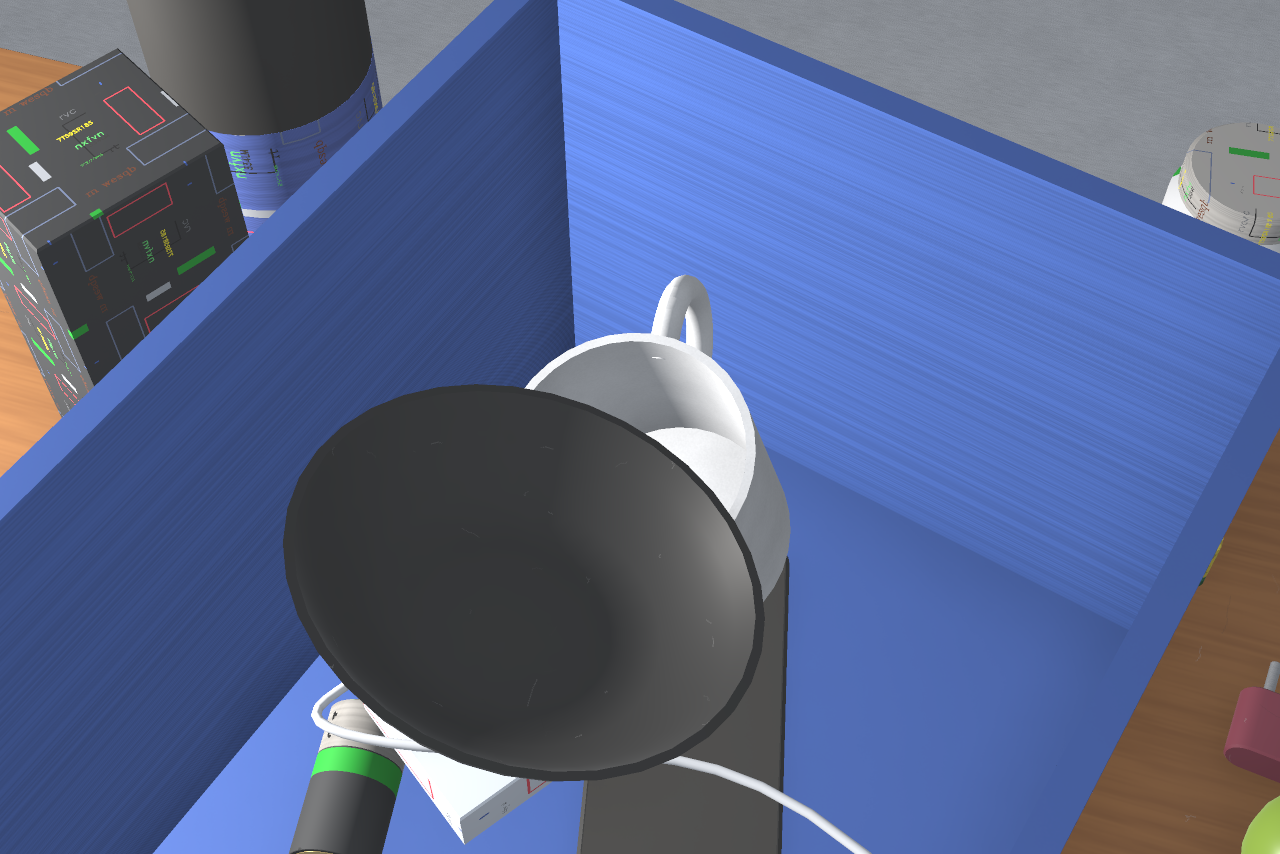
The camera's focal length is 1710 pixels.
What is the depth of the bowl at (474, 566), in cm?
49.5
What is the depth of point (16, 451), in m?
0.759
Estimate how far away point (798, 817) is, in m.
0.654
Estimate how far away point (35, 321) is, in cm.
64.5
